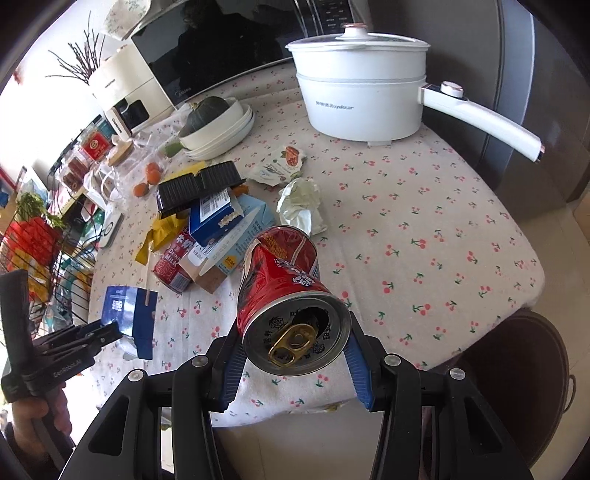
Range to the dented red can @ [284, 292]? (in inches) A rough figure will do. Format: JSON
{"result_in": 4}
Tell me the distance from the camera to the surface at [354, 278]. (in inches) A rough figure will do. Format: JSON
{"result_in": 9}
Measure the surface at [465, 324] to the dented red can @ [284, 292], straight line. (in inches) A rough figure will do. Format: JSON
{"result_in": 7}
